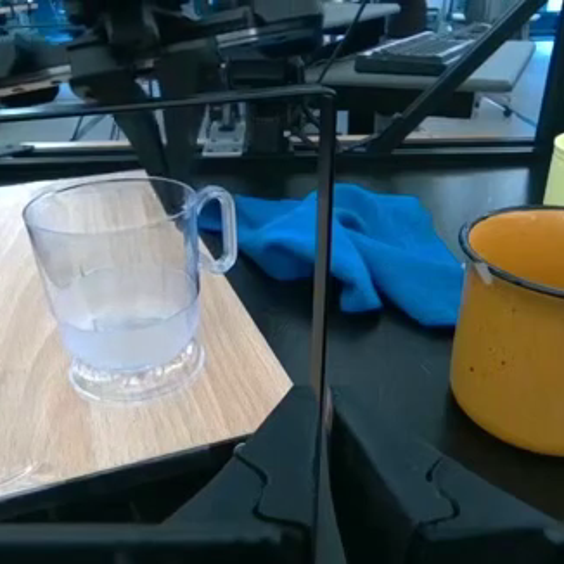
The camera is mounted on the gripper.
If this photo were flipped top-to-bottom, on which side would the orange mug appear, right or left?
right
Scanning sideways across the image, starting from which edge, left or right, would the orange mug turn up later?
left
